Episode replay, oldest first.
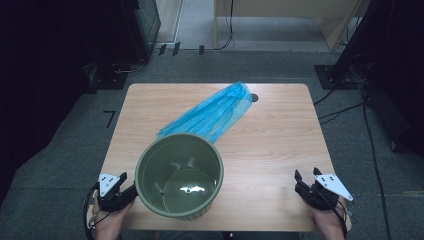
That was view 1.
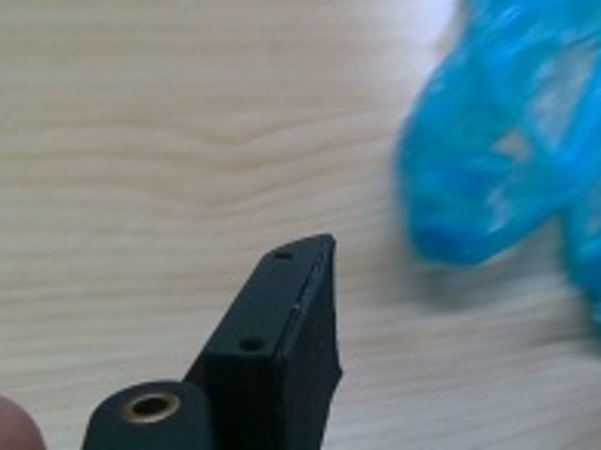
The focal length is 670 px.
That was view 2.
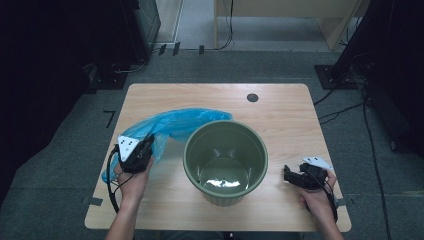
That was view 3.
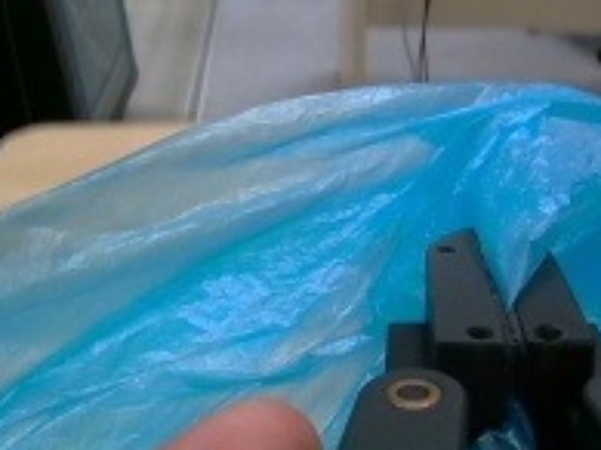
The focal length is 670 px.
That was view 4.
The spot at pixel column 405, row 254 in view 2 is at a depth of 7 inches.
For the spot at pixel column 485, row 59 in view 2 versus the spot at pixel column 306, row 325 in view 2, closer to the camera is the spot at pixel column 306, row 325 in view 2.
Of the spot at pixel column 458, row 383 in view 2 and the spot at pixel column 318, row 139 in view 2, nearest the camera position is the spot at pixel column 458, row 383 in view 2.
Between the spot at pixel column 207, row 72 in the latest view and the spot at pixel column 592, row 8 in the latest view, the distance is 47 inches.
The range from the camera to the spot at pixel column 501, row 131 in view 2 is 8 inches.
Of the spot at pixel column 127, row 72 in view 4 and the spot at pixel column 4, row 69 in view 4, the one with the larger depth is the spot at pixel column 127, row 72 in view 4.
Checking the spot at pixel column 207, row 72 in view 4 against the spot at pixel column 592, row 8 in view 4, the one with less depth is the spot at pixel column 592, row 8 in view 4.
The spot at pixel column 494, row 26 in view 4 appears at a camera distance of 64 inches.
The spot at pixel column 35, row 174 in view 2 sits 8 inches from the camera.
